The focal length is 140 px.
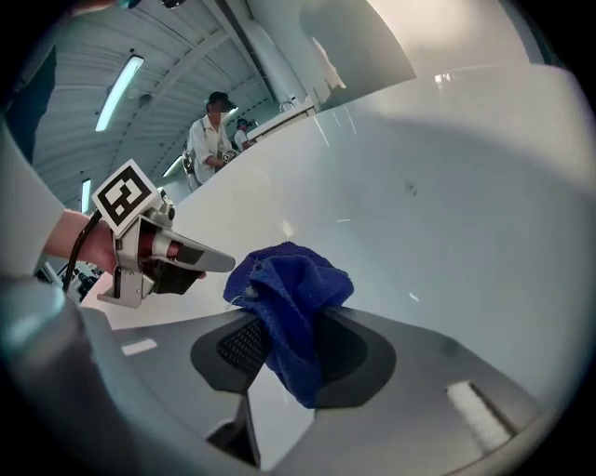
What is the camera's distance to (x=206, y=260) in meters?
0.16

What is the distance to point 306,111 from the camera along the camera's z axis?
2.473ft

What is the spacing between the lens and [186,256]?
14.0 cm

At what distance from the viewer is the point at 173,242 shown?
0.13 m

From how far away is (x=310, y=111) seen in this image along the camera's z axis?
2.480 ft
